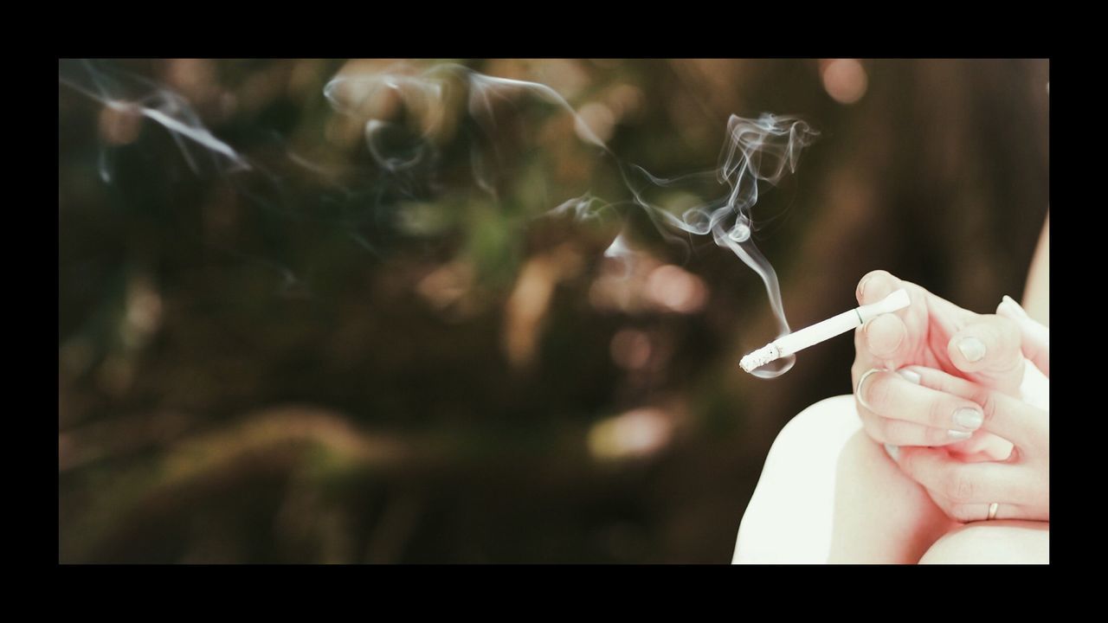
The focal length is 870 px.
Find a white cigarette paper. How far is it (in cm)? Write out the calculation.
Pixel: (823, 331)
Edge pixels: (741, 365), (907, 296)
Apparent size = √((907 − 741)² + (365 − 296)²) = 180 px
Physical size ≈ 7.3 cm
Depth = focal length × physical size ÷ apparent size = 870 × 7.3 ÷ 180 = 35.3 cm
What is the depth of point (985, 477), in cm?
36.4
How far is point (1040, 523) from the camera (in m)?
0.37
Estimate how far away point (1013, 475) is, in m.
0.37
